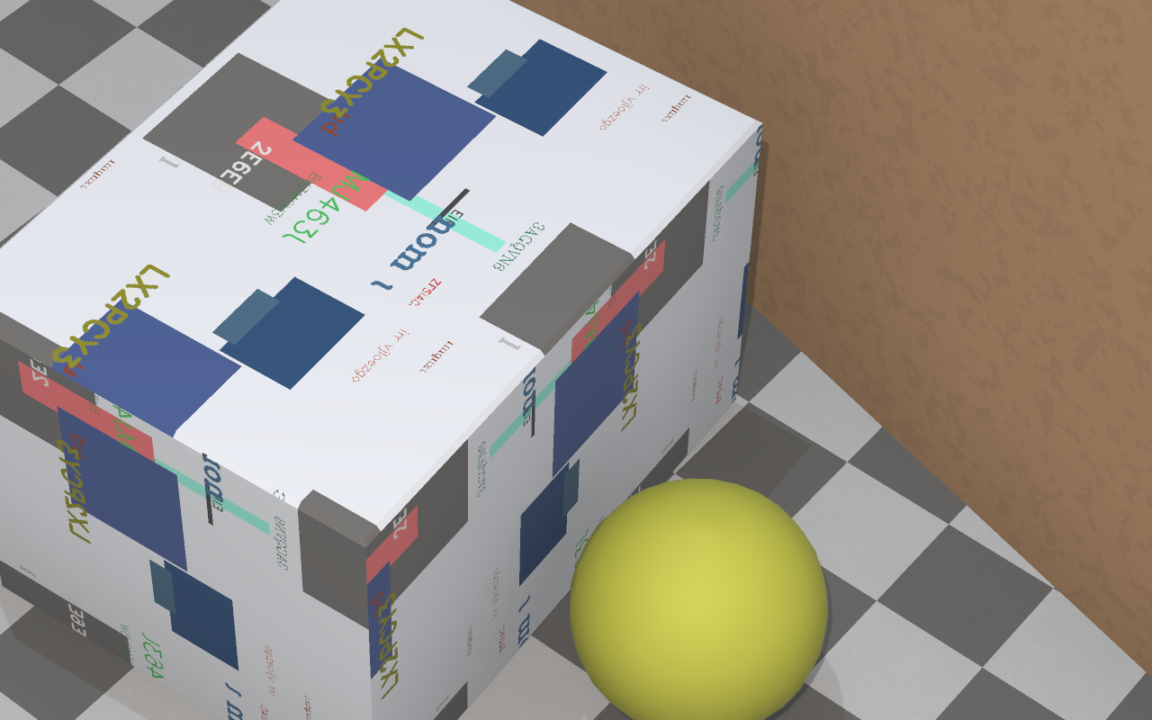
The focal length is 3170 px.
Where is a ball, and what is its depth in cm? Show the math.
Position in the image: (698, 604)
Edges: (570, 599), (827, 599)
Apparent size = 827 - 570 = 257 px
Actual size ≈ 3.9 cm
Distance from the camera = focal length × actual size / apparent size = 3170 × 3.9 / 257 = 48.1 cm
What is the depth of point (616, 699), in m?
0.480
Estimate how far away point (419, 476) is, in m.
0.442
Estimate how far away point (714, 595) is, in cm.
46.7
